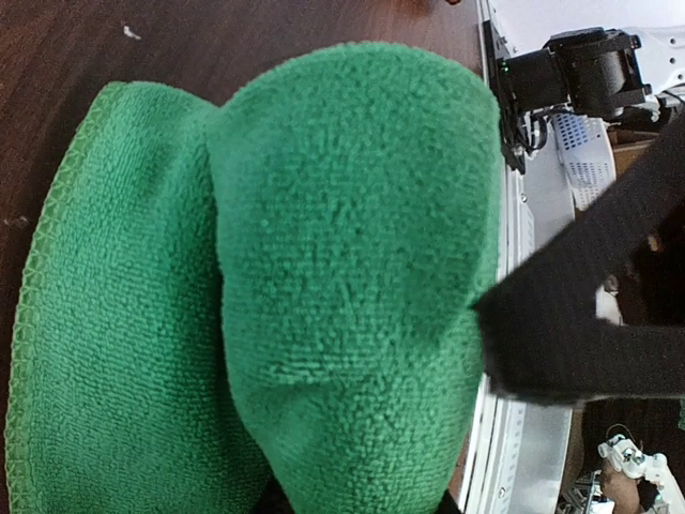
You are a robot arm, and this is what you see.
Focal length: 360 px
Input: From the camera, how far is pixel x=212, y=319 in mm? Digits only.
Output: 80
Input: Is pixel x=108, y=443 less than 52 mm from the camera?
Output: No.
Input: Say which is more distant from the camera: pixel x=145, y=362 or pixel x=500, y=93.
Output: pixel x=500, y=93
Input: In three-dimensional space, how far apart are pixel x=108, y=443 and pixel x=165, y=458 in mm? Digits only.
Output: 15
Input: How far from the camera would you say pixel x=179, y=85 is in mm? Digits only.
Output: 88
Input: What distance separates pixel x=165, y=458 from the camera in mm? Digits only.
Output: 75
